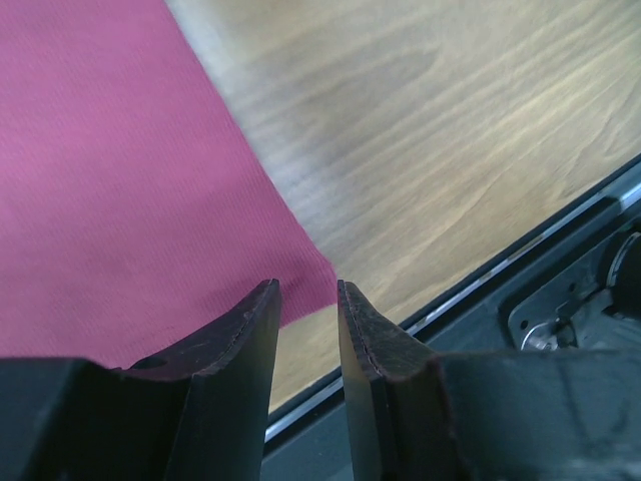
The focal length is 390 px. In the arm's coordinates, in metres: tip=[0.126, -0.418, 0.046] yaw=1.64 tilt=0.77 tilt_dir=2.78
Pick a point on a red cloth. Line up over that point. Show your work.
Red cloth: at (143, 215)
Spot straight below the gripper: (285, 269)
Error right in the picture ≈ -0.056 m
Error up in the picture ≈ 0.028 m
Picture right, in the arm's axes = (cos(yaw), sin(yaw)) = (cos(1.64), sin(1.64)) = (-0.069, 0.998)
Picture up, in the arm's axes = (-sin(yaw), cos(yaw)) = (-0.998, -0.069)
Move = error right × picture right + error up × picture up = -0.056 × (-0.069, 0.998) + 0.028 × (-0.998, -0.069) = (-0.024, -0.058) m
Goal = tip + move = (0.126, -0.418) + (-0.024, -0.058) = (0.102, -0.476) m
Distance to move = √((-0.024)² + (-0.058)²) = 0.063 m
Lined up to begin with (within 0.02 m)? 0.063 ≥ 0.02, so no
